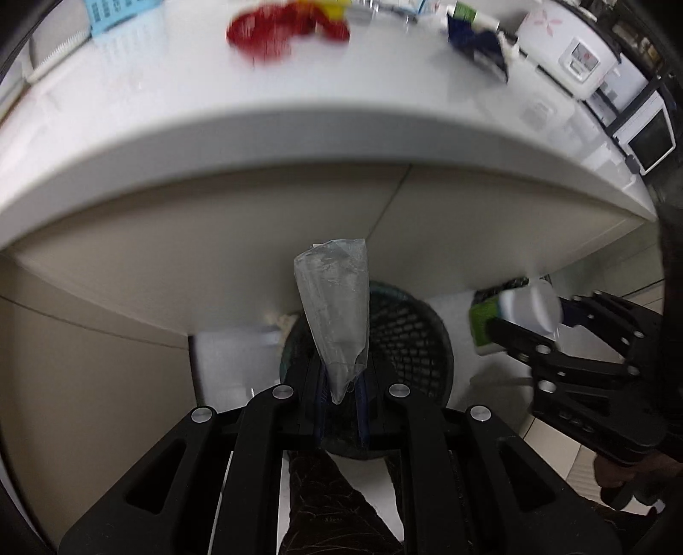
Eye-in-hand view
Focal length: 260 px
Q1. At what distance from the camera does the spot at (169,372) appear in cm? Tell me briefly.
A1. The spot at (169,372) is at a depth of 54.0 centimeters.

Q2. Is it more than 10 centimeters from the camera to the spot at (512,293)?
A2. yes

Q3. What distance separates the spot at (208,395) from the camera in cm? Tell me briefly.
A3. Relative to the camera, the spot at (208,395) sits at a depth of 75.4 centimeters.

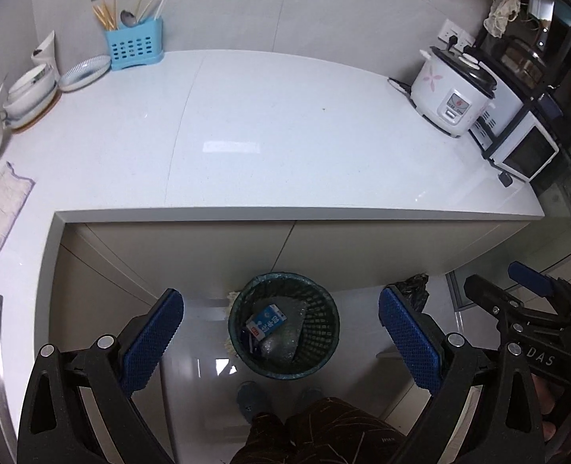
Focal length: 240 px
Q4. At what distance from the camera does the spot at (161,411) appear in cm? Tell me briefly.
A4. The spot at (161,411) is at a depth of 71.3 centimeters.

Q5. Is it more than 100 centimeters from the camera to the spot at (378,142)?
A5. no

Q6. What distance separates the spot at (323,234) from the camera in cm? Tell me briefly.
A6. Relative to the camera, the spot at (323,234) sits at a depth of 46.4 centimeters.

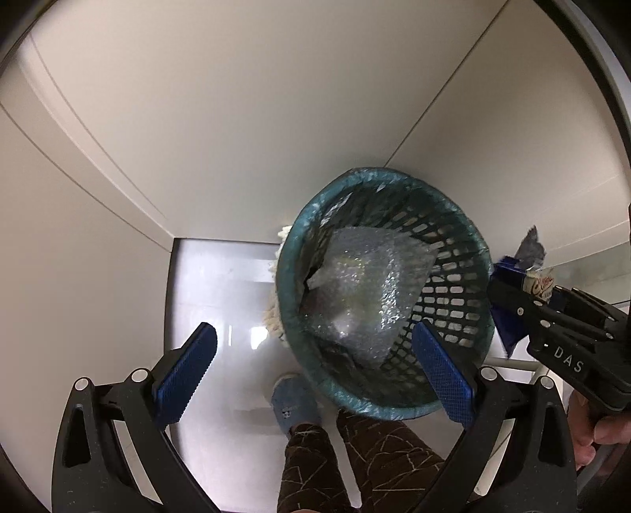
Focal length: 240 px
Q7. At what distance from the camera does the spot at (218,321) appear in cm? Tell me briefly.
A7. The spot at (218,321) is at a depth of 67.1 centimeters.

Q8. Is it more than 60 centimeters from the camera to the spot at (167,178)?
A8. no

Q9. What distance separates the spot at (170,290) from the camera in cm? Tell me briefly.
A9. Relative to the camera, the spot at (170,290) sits at a depth of 66.4 centimeters.

